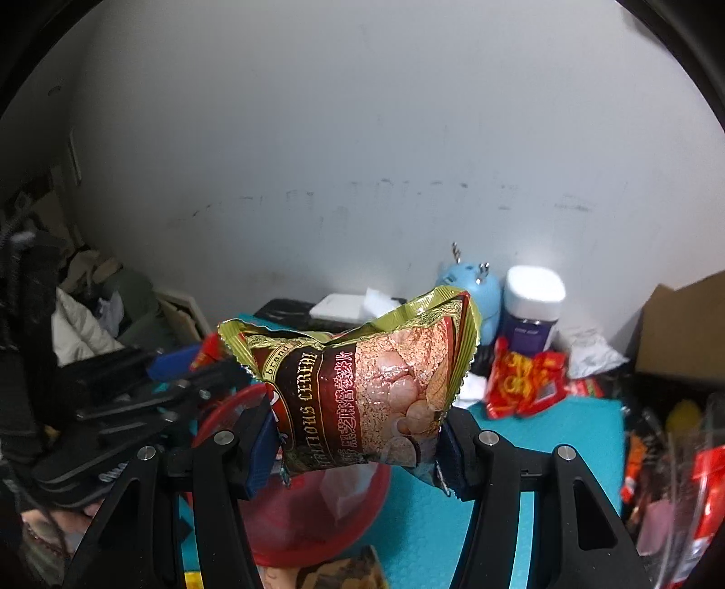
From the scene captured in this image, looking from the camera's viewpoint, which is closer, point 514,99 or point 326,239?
point 514,99

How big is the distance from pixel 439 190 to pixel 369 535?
35.0cm

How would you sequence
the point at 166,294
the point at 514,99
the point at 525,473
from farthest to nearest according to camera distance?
the point at 166,294, the point at 514,99, the point at 525,473

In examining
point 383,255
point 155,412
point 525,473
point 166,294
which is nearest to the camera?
point 525,473

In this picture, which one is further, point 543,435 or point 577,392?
point 577,392

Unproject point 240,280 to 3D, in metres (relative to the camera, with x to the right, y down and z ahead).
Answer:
(-0.257, -0.064, 0.577)

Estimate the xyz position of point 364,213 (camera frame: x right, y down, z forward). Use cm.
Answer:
(0.9, -12.6, 35.1)

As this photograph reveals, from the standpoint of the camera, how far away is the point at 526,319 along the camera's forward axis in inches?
10.03

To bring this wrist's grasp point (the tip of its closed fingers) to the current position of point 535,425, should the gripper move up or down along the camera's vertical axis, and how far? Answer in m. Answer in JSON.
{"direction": "down", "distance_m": 0.079}

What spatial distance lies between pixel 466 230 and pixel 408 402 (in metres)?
0.276

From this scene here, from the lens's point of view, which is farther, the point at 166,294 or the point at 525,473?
the point at 166,294

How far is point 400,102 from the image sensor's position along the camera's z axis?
24.4 cm

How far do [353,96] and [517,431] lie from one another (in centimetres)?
40.6

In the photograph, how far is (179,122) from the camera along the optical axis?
1.284ft

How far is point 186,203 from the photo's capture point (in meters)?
0.525

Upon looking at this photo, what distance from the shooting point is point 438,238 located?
0.324 meters

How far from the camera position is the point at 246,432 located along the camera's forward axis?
77 millimetres

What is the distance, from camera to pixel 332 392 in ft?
0.264

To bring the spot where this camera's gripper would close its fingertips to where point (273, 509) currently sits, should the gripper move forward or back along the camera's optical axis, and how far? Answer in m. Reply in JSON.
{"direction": "forward", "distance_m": 0.069}

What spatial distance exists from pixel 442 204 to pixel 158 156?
26.46 inches

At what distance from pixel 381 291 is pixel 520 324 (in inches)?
8.22

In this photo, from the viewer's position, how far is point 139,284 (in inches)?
36.67

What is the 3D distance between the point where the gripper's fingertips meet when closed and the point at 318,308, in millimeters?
298

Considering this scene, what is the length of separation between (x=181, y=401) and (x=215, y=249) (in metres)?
0.543

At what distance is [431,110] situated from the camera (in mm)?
236

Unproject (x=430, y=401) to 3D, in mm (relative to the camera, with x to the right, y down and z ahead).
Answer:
(22, 28, 80)

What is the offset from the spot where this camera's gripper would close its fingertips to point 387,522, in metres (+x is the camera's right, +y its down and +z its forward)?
(0.024, 0.140, 0.051)
